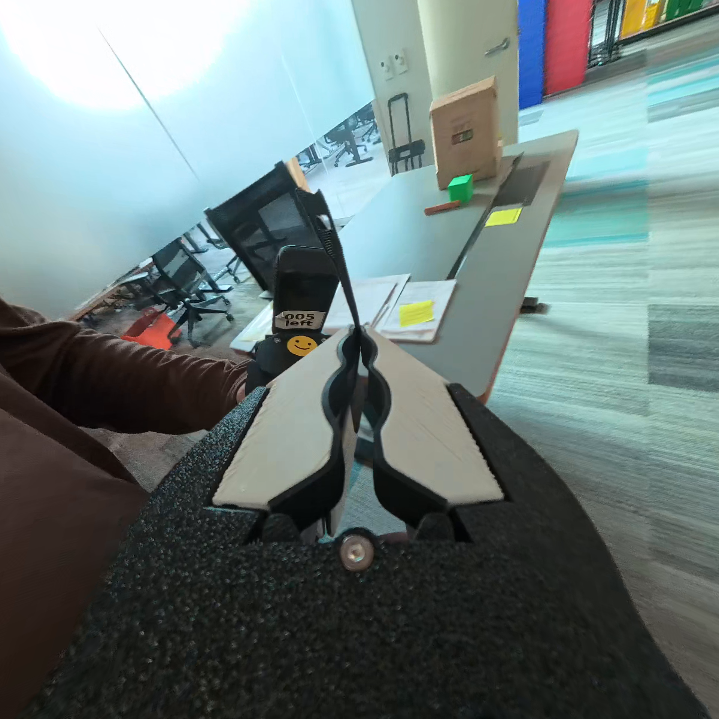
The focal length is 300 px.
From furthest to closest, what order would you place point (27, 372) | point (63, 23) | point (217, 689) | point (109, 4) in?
point (109, 4) → point (63, 23) → point (27, 372) → point (217, 689)

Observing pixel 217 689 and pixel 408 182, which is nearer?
pixel 217 689

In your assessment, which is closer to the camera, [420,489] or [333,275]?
[420,489]

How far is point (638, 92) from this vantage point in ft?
9.74

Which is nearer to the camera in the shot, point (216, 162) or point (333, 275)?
point (333, 275)

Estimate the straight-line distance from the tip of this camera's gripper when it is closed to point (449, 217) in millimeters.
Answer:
977

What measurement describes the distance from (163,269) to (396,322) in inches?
92.09

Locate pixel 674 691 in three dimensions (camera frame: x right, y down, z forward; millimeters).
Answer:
(43, 45, 41)

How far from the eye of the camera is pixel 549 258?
1775 mm

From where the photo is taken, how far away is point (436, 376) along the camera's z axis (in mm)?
101

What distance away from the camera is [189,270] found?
2.61 metres

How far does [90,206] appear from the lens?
114.6 cm

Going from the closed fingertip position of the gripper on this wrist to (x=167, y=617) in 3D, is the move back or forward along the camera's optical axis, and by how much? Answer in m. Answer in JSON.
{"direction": "back", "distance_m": 0.109}

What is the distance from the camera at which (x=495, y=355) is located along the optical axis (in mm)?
538

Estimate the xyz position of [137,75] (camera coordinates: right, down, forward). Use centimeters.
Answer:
(-88.8, -113.8, 121.0)

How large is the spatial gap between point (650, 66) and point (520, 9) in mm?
1570

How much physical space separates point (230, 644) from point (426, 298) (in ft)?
2.38

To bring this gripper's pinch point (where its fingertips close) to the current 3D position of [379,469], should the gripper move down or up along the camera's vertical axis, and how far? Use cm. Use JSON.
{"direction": "down", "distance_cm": 4.0}

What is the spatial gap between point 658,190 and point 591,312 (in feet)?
3.85

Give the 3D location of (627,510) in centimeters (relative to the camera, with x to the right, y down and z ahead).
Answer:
(79.3, 44.8, 89.4)

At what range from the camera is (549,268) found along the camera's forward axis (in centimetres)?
172.7

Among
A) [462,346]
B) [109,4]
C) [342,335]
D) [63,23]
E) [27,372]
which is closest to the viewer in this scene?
[342,335]

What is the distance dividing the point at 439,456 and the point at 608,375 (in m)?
1.47

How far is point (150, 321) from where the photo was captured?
288.2cm

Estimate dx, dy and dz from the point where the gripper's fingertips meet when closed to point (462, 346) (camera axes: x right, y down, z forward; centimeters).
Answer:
(19.9, -1.2, 42.9)

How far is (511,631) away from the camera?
0.04 metres

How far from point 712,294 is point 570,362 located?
2.098 feet
